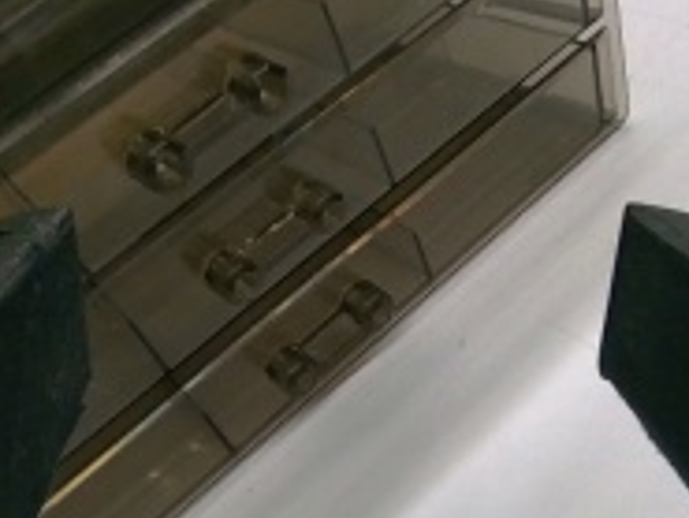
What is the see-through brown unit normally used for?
Storing small items

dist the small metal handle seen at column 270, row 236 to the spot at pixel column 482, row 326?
about 6.5 cm

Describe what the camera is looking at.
A smoky, see-through plastic drawer unit sits at an angle on a white surface, with handles on the fronts of its drawers. Two dark gripper fingers show at the left and right edges of the view.

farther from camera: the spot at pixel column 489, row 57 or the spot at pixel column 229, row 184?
the spot at pixel column 489, row 57

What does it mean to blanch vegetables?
Boil briefly, then cool in ice water

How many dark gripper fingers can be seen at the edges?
There are two dark gripper fingers.

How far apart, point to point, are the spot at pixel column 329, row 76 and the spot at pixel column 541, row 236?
about 8.3 cm

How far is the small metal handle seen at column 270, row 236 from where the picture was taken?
about 18.1 cm

